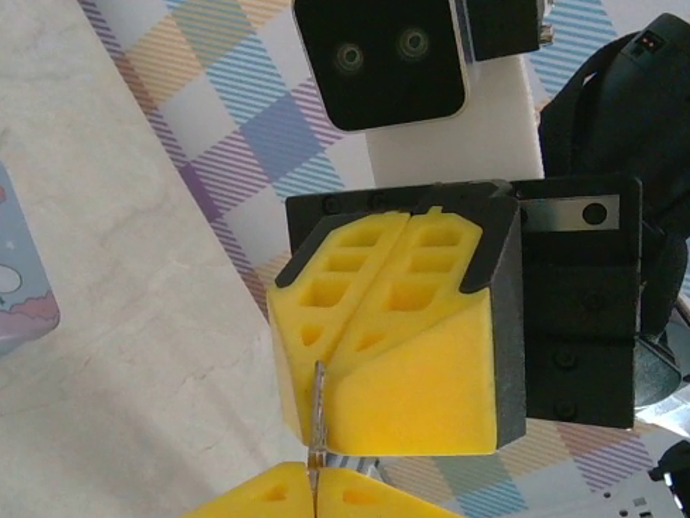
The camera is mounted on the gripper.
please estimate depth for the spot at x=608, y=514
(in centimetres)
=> 42.3 centimetres
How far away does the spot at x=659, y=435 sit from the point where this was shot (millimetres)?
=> 729 millimetres
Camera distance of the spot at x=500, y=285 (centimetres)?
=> 11.2 centimetres
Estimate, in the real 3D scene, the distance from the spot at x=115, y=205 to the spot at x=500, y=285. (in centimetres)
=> 53.0 centimetres
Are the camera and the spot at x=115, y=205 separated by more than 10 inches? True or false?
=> true
